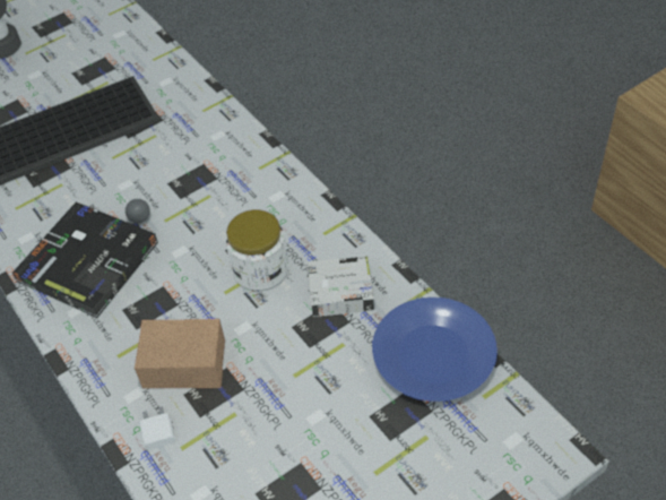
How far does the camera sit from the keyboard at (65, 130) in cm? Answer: 159 centimeters.
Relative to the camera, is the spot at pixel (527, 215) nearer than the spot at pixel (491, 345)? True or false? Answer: False.
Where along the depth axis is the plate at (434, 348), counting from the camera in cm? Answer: 129 centimeters.
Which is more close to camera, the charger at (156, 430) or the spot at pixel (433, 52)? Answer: The charger at (156, 430).
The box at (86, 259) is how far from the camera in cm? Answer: 140 centimeters.
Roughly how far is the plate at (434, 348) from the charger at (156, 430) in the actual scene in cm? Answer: 39 centimeters.
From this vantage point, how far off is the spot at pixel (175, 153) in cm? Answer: 157 centimeters.
